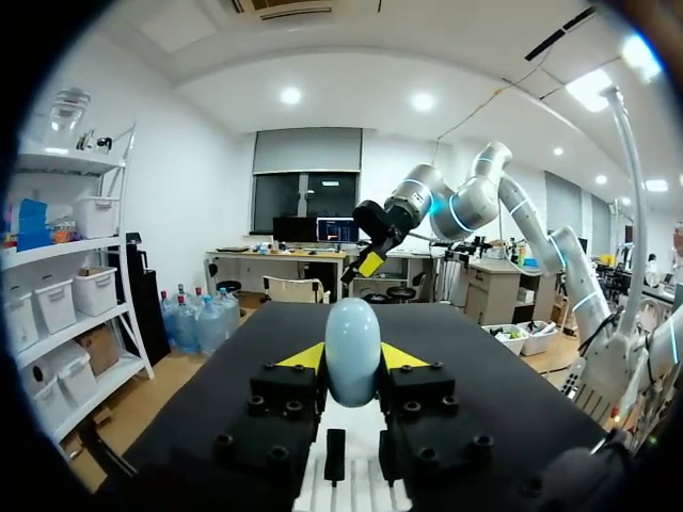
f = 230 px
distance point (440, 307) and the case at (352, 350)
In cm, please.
72.6 cm
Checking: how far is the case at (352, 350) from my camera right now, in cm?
9.0 cm
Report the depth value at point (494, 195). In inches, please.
16.3 in
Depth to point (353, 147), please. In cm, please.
289.7 cm
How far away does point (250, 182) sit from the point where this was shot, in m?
2.914 m
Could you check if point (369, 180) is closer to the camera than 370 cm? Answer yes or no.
Yes
